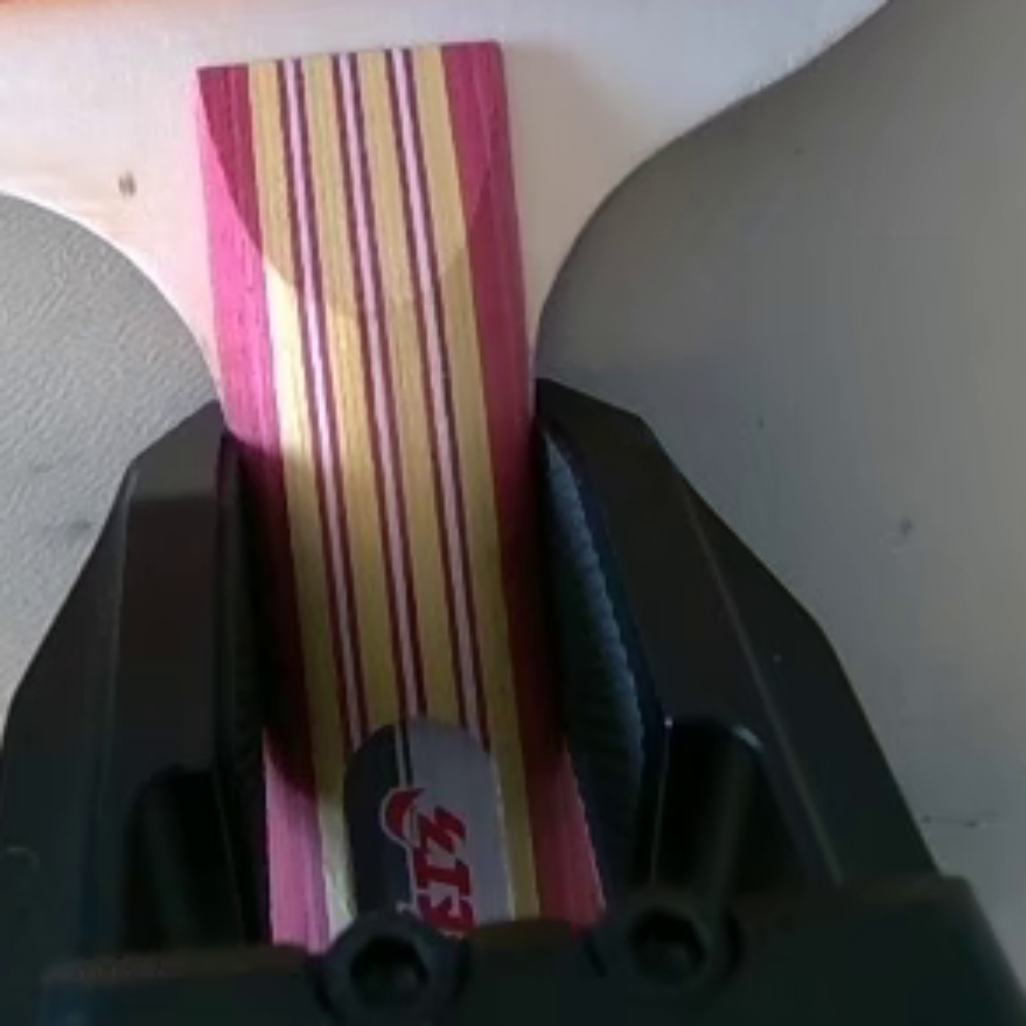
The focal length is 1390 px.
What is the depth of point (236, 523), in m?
0.109
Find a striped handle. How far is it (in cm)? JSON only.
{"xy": [358, 169], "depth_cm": 11.6}
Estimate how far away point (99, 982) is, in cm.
6.5
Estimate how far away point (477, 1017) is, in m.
0.063
